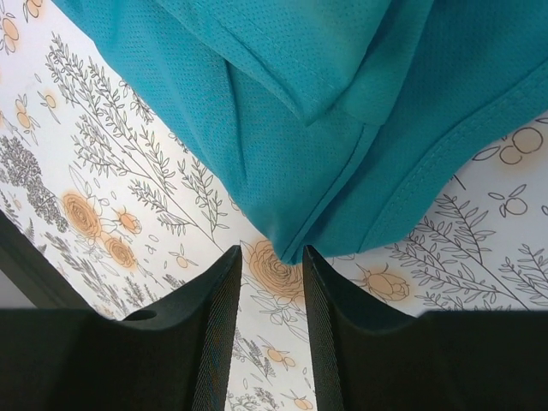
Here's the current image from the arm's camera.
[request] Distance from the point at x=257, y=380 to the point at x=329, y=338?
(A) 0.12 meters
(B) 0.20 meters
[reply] (B)
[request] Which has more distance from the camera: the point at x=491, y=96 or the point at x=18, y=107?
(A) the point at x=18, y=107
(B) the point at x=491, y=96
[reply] (A)
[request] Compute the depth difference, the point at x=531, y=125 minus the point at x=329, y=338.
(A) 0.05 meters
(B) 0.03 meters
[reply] (B)
